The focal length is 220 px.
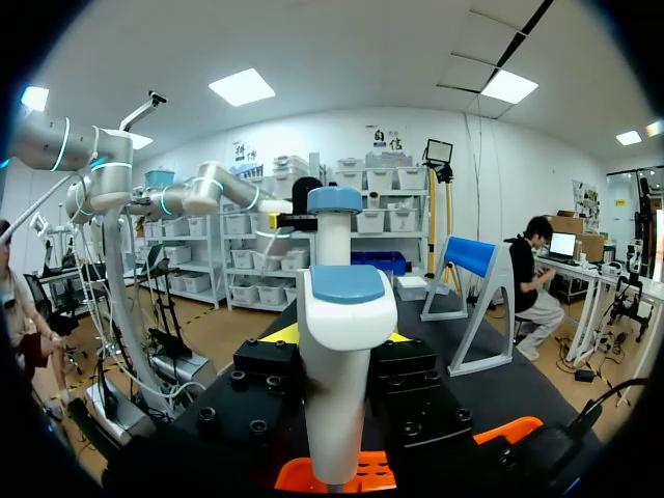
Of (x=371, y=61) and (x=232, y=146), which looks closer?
(x=371, y=61)

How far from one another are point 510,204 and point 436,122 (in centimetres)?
155.1

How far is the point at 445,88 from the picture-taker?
1844mm

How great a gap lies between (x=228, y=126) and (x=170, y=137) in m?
1.160

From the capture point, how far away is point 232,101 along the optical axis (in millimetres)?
2032

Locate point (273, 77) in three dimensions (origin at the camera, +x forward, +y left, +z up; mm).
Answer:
(1774, 670, 1754)

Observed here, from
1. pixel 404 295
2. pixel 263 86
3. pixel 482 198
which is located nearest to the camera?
pixel 404 295

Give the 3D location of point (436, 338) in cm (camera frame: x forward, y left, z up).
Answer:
(50.7, -27.0, -26.1)

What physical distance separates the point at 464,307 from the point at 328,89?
2555 millimetres

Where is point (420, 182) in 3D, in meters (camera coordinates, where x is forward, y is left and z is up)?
(2.026, -0.845, 0.603)

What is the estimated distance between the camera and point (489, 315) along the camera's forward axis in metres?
1.991

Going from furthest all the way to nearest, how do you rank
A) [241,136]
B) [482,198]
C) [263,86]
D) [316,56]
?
[241,136]
[482,198]
[263,86]
[316,56]

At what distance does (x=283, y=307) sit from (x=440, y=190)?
2.348 metres

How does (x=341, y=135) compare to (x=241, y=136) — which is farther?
(x=241, y=136)

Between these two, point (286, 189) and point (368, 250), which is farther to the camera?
point (368, 250)

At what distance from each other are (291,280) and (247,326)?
810mm

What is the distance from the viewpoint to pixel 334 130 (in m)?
2.620

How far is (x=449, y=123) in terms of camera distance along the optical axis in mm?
2369

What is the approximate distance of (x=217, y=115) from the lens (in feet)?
7.806

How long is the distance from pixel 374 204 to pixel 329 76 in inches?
58.52

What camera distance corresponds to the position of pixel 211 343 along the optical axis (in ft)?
5.419

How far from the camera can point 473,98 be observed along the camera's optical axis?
6.173 feet

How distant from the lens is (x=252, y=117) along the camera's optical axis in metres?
2.642
